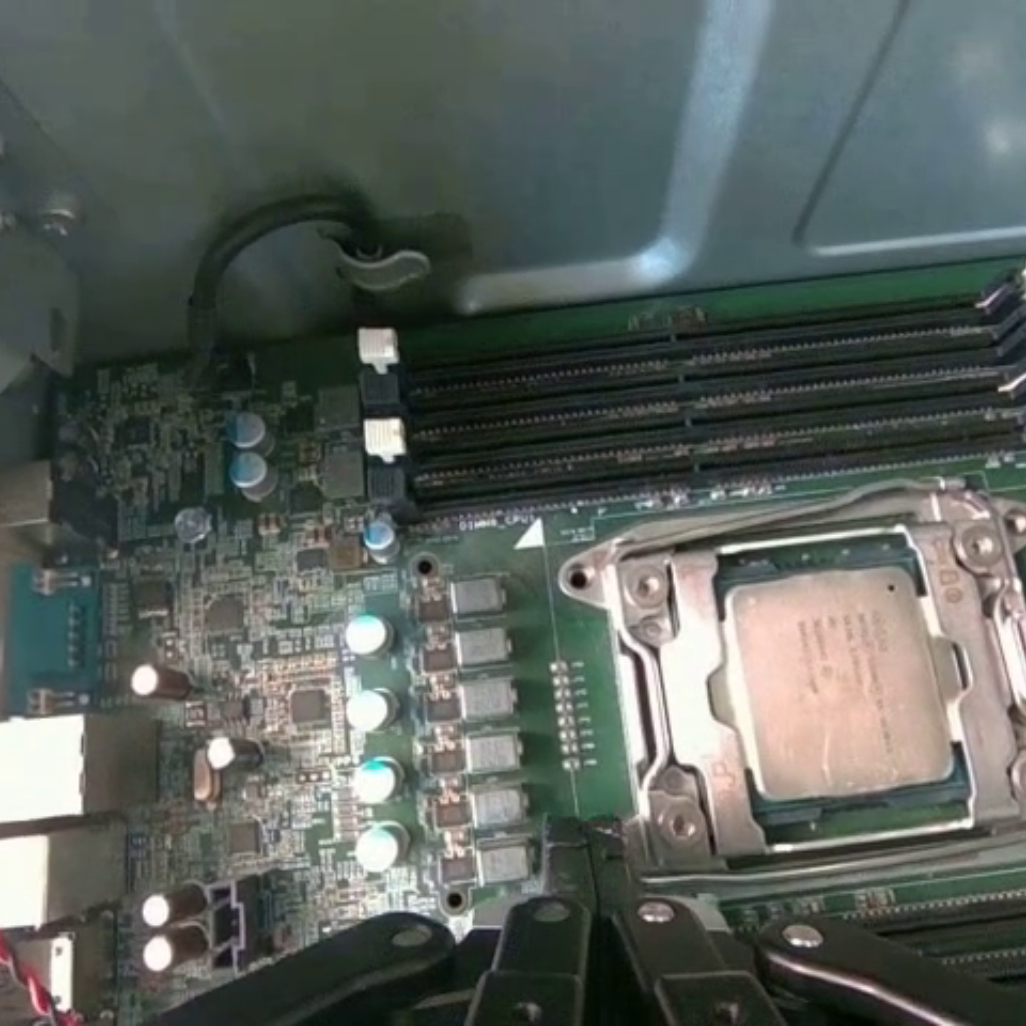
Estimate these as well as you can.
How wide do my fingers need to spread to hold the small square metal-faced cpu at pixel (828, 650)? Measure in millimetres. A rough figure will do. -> 40
